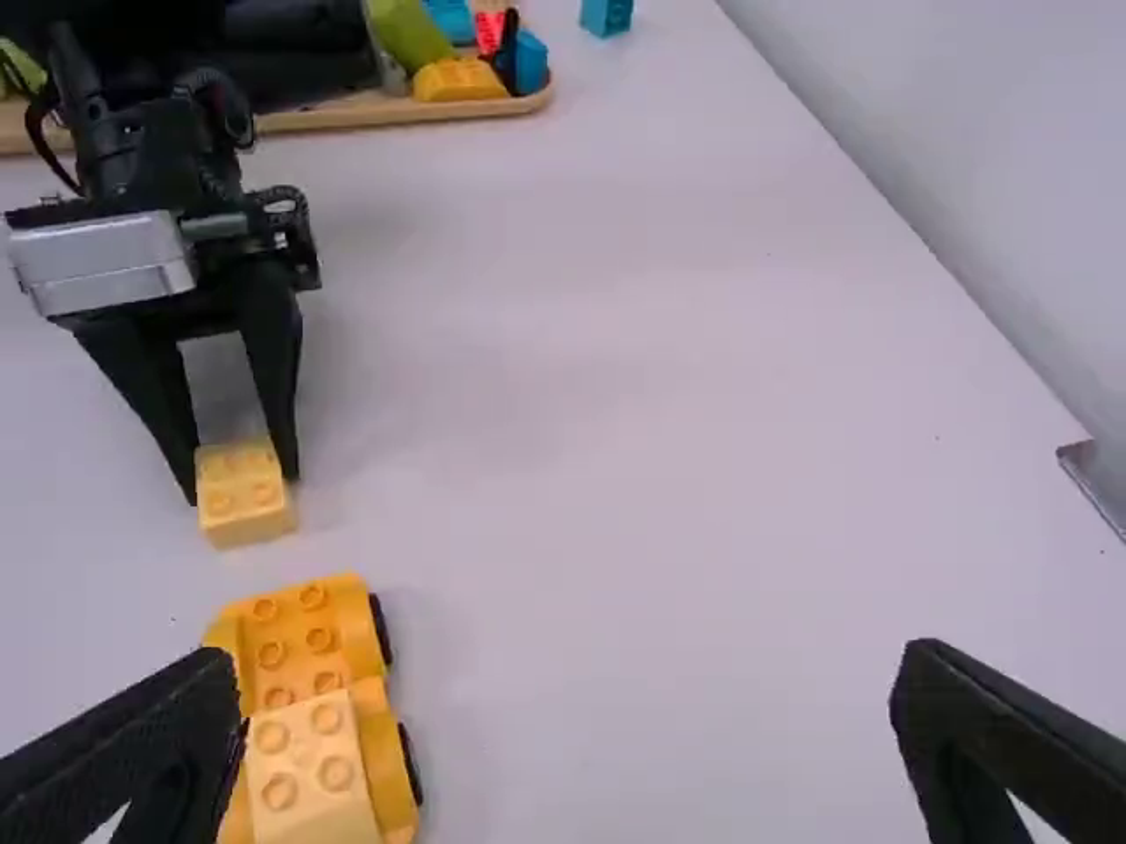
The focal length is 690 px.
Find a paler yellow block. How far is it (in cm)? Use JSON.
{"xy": [243, 502], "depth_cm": 26.9}
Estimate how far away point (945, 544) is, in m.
0.31
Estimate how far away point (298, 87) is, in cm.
27.8
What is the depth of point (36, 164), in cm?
39.4
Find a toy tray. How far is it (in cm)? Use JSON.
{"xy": [365, 109], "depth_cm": 43.7}
